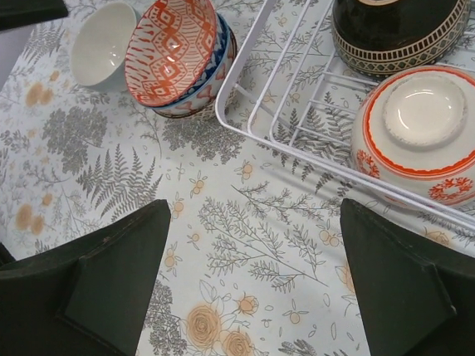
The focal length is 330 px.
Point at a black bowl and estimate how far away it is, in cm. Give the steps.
Location: (401, 12)
Edges: (332, 19), (467, 19)
Apparent size = 467 − 332 = 135 px
True size ≈ 10.3 cm
Distance = focal length × true size ÷ apparent size = 330 × 10.3 ÷ 135 = 25.2 cm
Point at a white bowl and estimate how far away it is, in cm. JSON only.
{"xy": [433, 129], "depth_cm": 20.0}
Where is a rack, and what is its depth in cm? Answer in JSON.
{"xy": [335, 90], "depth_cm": 32.3}
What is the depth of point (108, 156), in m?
0.44
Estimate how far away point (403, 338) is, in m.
0.09
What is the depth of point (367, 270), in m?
0.11
